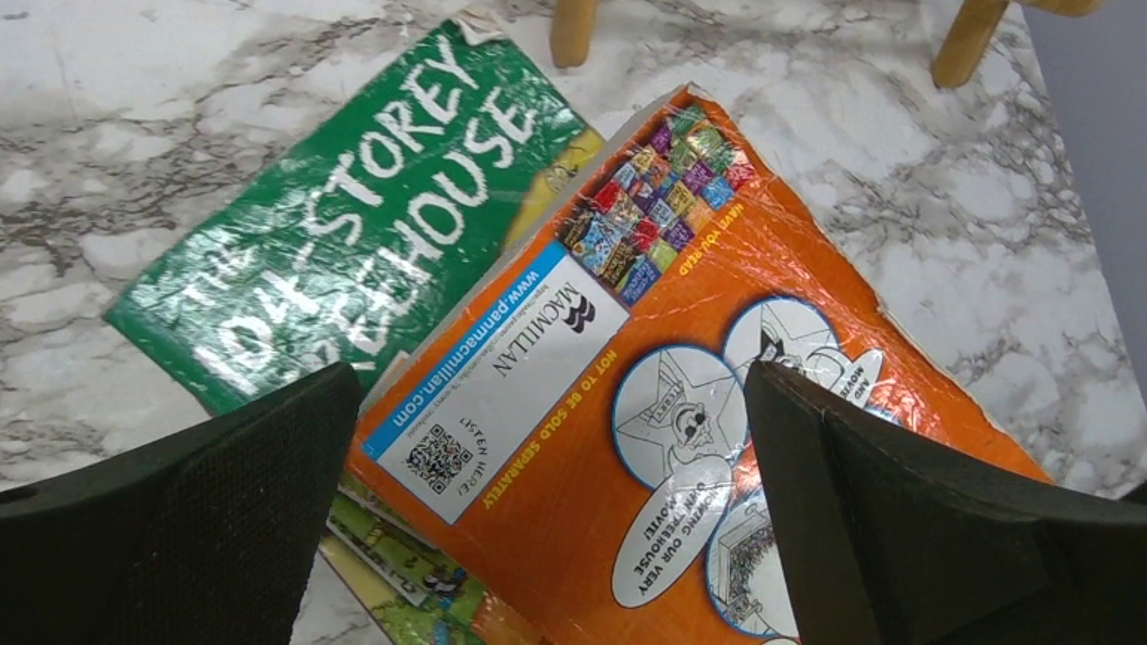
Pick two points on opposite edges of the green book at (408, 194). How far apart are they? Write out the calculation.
True size ≈ 12.5 cm
Edges: (190, 389), (542, 76)
Size in the image = sqrt((542 - 190)^2 + (389 - 76)^2) = 471 px
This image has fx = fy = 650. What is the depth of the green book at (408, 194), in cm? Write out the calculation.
Depth = focal length * true size / size in the image = 650 * 12.5 / 471 = 17.3 cm
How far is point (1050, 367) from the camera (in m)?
0.52
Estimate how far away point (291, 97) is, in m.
0.30
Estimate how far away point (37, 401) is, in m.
0.24
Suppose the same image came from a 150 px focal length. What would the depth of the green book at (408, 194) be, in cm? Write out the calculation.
Depth = focal length * true size / size in the image = 150 * 12.5 / 471 = 4.0 cm
